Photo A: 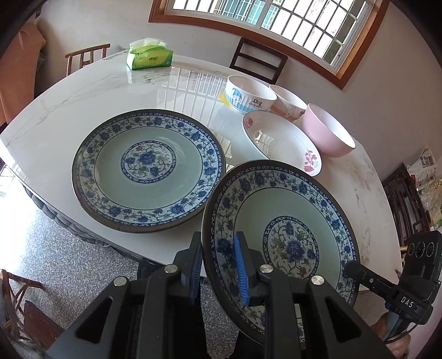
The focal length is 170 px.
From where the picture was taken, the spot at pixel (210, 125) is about 28.3 cm away.
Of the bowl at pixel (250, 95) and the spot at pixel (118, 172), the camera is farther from the bowl at pixel (250, 95).
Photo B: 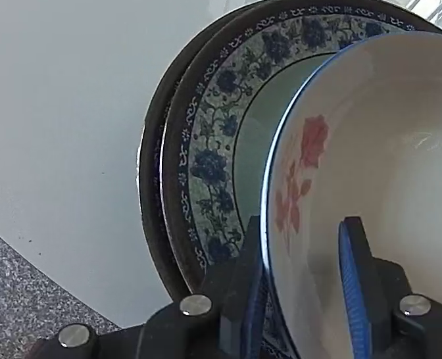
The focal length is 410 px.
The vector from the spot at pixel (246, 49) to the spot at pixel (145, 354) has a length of 13.5 cm.
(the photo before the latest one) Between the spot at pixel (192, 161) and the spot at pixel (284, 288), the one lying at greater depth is the spot at pixel (192, 161).
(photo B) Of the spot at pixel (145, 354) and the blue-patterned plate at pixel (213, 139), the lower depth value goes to the spot at pixel (145, 354).
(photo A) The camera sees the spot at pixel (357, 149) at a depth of 54.6 cm.
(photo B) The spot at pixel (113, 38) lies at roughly 18.6 cm from the camera.
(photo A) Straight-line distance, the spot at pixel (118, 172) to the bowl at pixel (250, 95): 25.8 cm.
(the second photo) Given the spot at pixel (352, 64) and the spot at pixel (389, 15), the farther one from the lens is the spot at pixel (389, 15).
